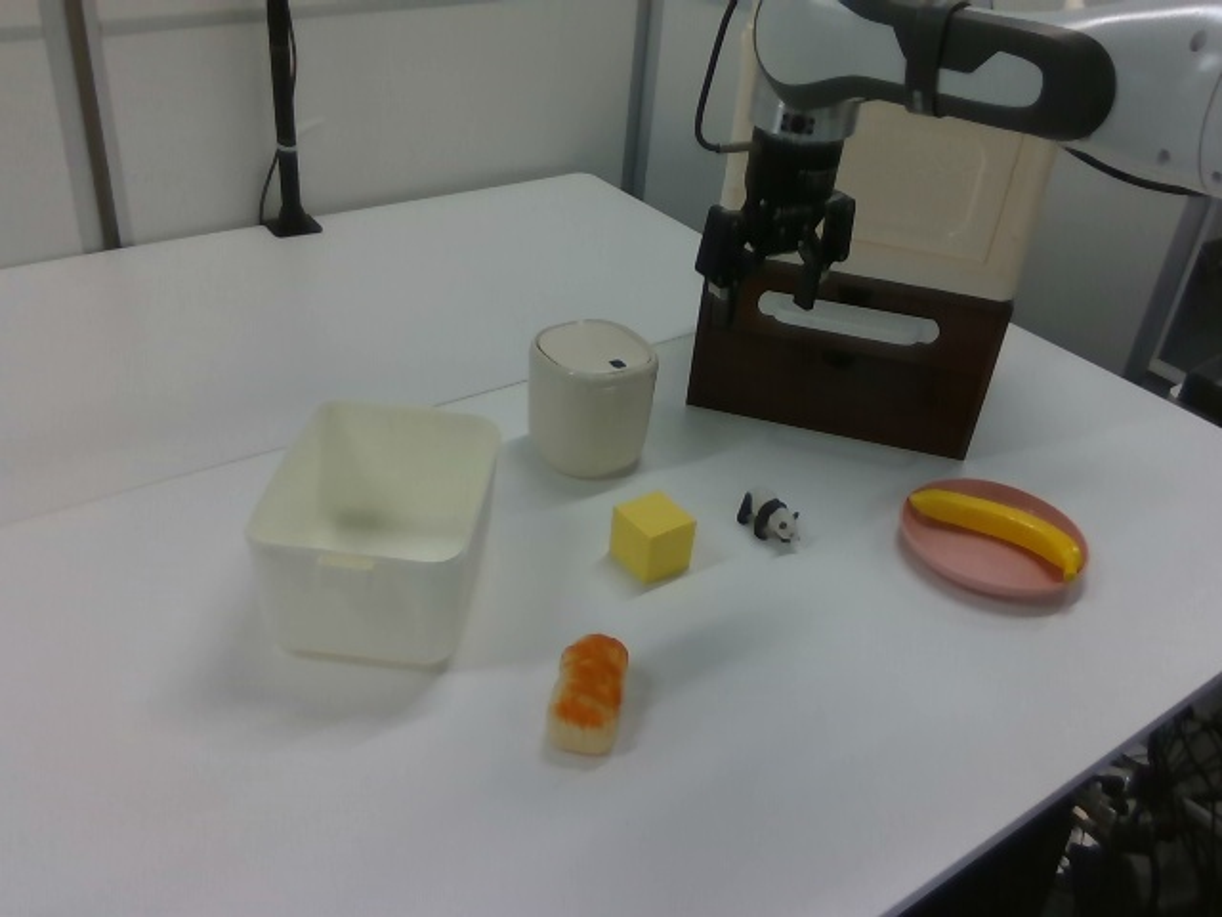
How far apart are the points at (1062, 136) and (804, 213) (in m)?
0.330
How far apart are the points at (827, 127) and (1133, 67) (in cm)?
29.4
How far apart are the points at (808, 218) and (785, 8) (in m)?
0.256
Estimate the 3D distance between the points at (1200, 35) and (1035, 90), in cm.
8.6
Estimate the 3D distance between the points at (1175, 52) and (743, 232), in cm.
41.1
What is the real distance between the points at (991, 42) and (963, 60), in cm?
1.9
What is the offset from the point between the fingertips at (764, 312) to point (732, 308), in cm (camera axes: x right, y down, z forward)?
-3.3, 0.2, -3.8
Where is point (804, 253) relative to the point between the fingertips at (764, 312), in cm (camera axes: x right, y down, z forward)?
3.5, -5.2, -0.3
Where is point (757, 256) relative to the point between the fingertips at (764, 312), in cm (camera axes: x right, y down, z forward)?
-1.5, -3.8, -6.4
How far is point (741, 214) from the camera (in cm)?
96.2
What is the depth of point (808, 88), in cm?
77.3
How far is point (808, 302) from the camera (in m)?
1.054
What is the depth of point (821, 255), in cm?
102.4
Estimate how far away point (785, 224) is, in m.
0.974
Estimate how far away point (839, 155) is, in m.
0.943
